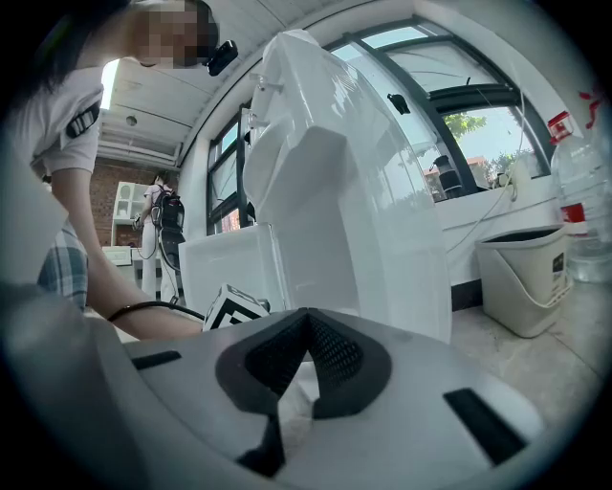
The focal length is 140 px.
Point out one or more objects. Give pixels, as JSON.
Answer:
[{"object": "bin", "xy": [524, 278]}]

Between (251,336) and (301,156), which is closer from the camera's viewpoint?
(251,336)

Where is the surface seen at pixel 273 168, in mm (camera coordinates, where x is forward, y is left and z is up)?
(175, 45, 94)

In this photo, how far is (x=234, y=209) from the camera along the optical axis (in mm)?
1675

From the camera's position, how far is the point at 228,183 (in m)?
1.65

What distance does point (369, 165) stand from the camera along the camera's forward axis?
121 millimetres

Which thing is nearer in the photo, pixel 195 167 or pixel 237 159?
pixel 237 159

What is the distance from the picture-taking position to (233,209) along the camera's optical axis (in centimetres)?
167.6

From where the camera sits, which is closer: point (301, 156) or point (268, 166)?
point (301, 156)

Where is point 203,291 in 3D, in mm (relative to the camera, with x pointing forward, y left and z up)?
(359, 311, -150)

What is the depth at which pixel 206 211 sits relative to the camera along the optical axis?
193.4 centimetres

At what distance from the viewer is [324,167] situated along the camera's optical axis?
0.15m

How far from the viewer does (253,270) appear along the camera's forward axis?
1.233ft

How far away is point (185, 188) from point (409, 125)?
3015 millimetres

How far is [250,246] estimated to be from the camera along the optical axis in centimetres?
37.7

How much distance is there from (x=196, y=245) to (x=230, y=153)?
196.8 cm

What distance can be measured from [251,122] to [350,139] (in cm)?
34.2

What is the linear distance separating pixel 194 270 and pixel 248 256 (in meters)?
0.18
